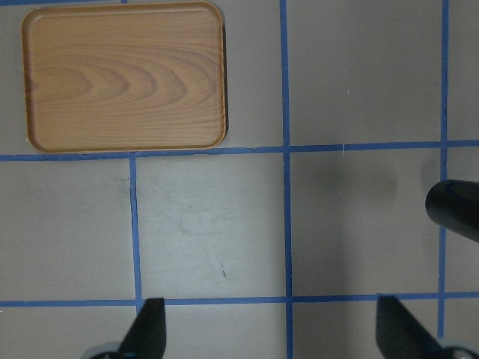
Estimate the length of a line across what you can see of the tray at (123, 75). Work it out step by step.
True span ≈ 31.2 cm
Opposite edges: (24, 80), (225, 74)
Span in pixels = √((225 − 24)² + (80 − 74)²) = 201 px
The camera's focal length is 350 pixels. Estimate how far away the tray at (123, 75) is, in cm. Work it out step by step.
Distance from the camera = focal length × true span / span in pixels = 350 × 31.2 / 201 = 54.3 cm
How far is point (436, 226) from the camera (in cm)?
53.9
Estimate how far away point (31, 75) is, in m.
0.534
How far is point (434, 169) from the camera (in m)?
0.533
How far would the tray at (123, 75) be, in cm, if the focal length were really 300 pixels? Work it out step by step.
Distance from the camera = focal length × true span / span in pixels = 300 × 31.2 / 201 = 46.6 cm
